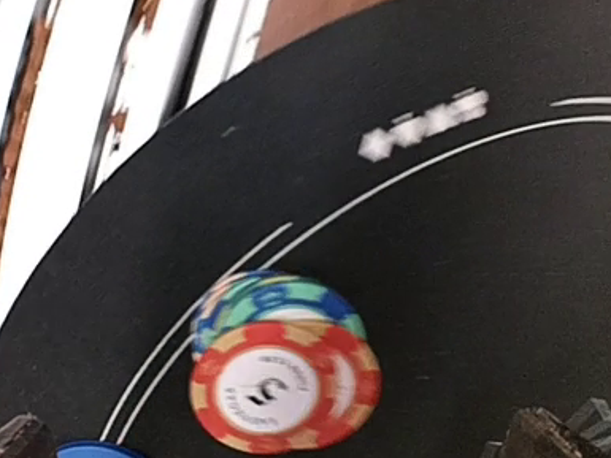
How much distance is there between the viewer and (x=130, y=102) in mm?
147

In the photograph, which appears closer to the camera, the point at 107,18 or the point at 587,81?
the point at 107,18

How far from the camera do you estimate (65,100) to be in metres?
0.144

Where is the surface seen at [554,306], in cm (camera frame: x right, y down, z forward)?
(8.9, 2.9, 17.9)

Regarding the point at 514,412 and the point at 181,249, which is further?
the point at 514,412

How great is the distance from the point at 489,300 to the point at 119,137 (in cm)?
12.9

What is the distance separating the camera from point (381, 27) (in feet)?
0.497

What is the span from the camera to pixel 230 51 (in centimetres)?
14.9

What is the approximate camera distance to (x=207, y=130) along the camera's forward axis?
149mm

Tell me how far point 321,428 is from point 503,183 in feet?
0.310

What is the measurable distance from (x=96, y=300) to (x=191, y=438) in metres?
0.056

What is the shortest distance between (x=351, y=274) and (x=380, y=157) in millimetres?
36

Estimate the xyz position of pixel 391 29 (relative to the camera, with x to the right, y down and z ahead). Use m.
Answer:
(0.026, -0.059, 0.152)

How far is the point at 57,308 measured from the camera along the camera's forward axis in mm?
152

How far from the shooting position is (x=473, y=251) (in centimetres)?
16.9

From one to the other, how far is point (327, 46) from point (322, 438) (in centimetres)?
11.2

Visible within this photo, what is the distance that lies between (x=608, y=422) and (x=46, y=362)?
0.216 meters

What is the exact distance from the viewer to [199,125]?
5.85 inches

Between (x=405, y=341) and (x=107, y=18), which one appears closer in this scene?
(x=107, y=18)

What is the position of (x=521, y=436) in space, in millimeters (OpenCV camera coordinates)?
(43, 42, 98)

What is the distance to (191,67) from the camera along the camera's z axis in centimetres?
14.8
